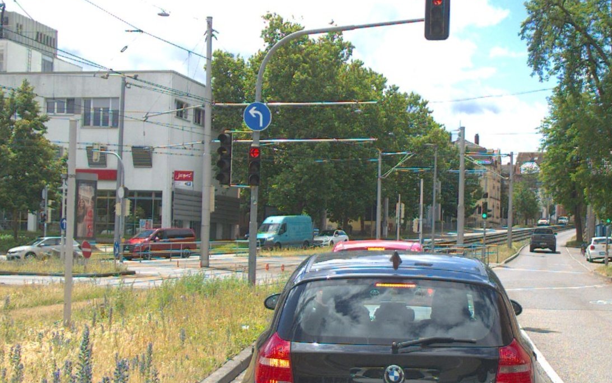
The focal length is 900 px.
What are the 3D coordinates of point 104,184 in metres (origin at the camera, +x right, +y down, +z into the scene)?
(-15.49, -0.47, 70.67)

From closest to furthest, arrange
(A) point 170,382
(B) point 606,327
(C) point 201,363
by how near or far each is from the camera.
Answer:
(A) point 170,382 < (C) point 201,363 < (B) point 606,327

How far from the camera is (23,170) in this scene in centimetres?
6110

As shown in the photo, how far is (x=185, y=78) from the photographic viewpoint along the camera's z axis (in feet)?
235

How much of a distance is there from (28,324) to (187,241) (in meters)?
44.4

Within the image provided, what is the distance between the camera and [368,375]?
434 centimetres

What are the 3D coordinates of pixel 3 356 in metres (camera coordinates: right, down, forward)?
(-3.04, 1.59, 9.23)

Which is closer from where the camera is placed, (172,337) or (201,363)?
(201,363)

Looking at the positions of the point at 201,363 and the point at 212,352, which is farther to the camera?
the point at 212,352

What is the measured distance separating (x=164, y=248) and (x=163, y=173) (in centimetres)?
1355

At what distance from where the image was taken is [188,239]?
58.4 meters

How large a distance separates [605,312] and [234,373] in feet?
39.3

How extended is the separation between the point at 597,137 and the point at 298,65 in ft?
129

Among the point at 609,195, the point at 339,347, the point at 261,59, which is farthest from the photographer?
the point at 261,59

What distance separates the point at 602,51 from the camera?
38.6 meters

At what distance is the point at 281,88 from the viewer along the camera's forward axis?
7512 centimetres

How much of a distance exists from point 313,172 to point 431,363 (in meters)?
66.8

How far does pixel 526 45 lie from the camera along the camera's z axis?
38.5 m

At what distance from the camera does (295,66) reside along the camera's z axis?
76.7 metres

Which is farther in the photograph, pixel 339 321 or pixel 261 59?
pixel 261 59

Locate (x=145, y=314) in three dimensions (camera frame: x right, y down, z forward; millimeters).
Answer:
(-2513, 1849, 14295)

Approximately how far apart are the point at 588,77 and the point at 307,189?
3241 cm

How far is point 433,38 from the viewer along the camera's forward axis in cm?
1862
